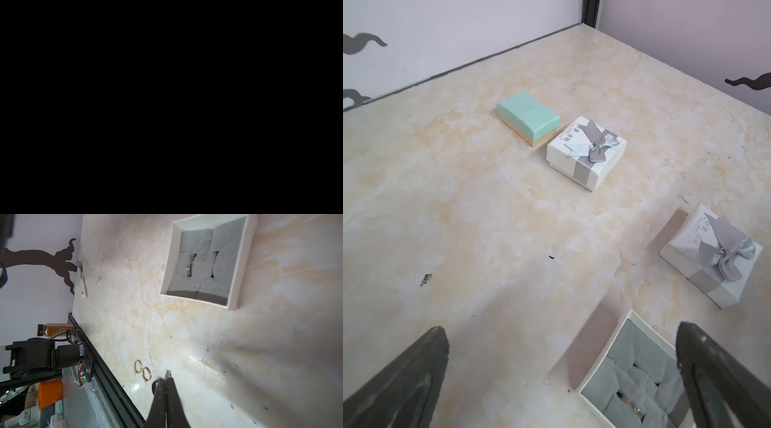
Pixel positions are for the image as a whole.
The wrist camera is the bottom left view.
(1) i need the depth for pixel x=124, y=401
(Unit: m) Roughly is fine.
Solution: 0.23 m
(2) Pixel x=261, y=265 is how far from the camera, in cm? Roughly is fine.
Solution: 10 cm
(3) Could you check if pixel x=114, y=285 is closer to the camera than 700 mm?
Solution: yes
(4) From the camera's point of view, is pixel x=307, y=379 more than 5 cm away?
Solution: yes
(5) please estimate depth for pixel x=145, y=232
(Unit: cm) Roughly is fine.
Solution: 21 cm
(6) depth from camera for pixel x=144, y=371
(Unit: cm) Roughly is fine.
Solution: 20 cm
